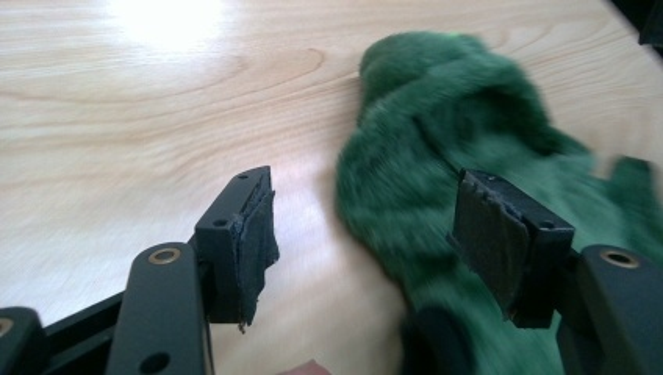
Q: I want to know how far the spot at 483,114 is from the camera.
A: 0.156 meters
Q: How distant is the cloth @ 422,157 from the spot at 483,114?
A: 0.039 meters
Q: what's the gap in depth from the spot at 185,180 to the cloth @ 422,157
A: 0.021 meters
